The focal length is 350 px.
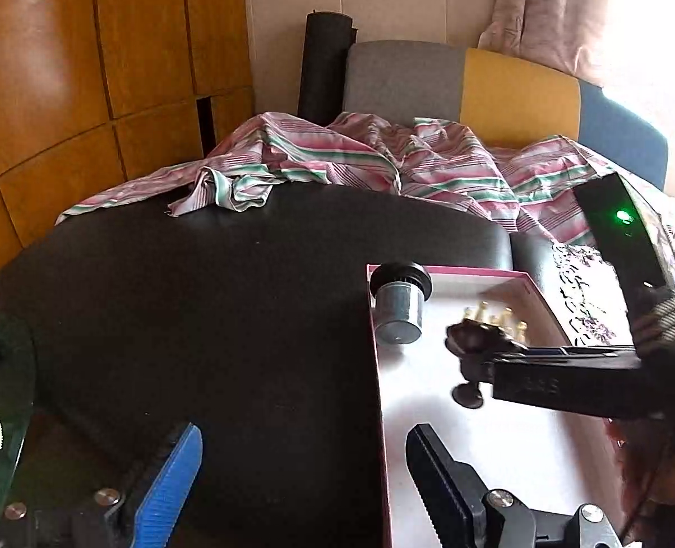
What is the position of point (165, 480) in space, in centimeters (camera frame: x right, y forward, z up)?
(-4.4, 6.8, -5.2)

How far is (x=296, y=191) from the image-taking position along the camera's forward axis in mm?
602

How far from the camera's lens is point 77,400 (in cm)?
23.2

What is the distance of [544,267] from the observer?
0.427m

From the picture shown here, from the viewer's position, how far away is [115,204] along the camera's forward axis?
608 mm

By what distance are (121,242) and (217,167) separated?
0.868ft

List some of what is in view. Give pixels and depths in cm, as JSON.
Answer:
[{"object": "striped cloth", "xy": [361, 161], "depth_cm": 68.3}, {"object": "black table", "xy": [194, 307], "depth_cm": 33.8}, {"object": "box", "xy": [405, 400], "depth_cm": 24.5}, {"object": "brush", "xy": [480, 331], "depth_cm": 20.7}, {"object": "cup", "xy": [399, 307], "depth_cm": 27.5}]

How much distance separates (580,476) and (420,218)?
41.9cm

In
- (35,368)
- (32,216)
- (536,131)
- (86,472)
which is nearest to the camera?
(86,472)

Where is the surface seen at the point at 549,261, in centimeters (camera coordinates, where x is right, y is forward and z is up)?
(31.5, 44.3, 3.2)

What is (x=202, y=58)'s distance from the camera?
39.85 inches

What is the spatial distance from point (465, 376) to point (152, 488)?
197mm

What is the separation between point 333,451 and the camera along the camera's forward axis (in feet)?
0.701

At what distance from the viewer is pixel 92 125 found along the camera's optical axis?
27.25 inches

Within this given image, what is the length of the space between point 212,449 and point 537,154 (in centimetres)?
91.7

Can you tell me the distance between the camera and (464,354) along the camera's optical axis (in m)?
0.212

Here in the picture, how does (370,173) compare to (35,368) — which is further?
(370,173)

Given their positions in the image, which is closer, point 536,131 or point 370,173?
point 370,173
